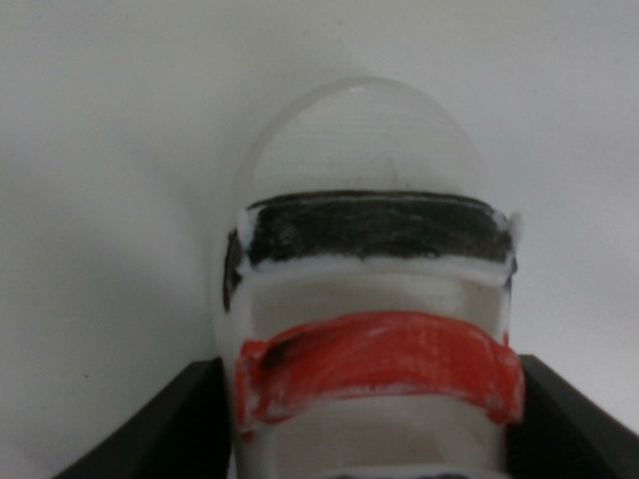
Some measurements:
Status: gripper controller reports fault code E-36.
**Question:** The spot at x=567, y=449 and the spot at x=553, y=293: how much farther off is the second one? Use cm. Format: JSON
**Answer:** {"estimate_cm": 4.9}

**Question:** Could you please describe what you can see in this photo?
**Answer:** A pale, rounded object with a clear or whitish curved end stands out against a plain, light background. It has a black band and a red band across it, both of which look hand-painted. Dark, blurry shapes, possibly parts of the gripper, appear at the lower left and lower right.

**Question:** What is the distance between the camera and the spot at x=112, y=182? Use cm. Format: JSON
**Answer:** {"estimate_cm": 12.8}

**Question:** What distance is the point located at x=374, y=321 from the camera at? Use cm. Format: JSON
**Answer:** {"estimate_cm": 8.5}

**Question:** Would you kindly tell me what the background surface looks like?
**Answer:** It is a plain, smooth, whitish-grey surface.

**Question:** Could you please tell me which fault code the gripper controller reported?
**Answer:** Fault code E-36.

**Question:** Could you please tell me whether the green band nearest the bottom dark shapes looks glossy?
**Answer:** There is no green band there; the band near the dark shapes is red, and it does look somewhat glossy.

